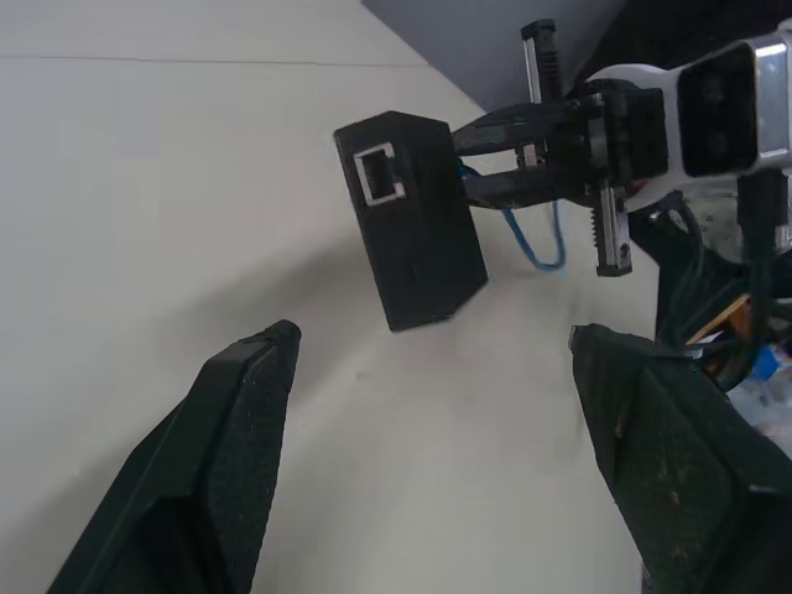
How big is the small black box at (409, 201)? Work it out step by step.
Actual size ≈ 5.7 cm
Opposite edges: (387, 113), (440, 319)
Size in pixels = √((440 - 387)² + (319 - 113)²) = 213 px
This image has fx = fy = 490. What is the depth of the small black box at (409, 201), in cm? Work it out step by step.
Distance = focal length · actual size / size in pixels = 490 · 5.7 / 213 = 13.1 cm
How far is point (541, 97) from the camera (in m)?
0.212
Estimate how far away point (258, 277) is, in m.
0.217
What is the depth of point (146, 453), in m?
0.064
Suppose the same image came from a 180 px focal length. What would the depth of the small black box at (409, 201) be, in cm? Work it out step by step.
Distance = focal length · actual size / size in pixels = 180 · 5.7 / 213 = 4.8 cm
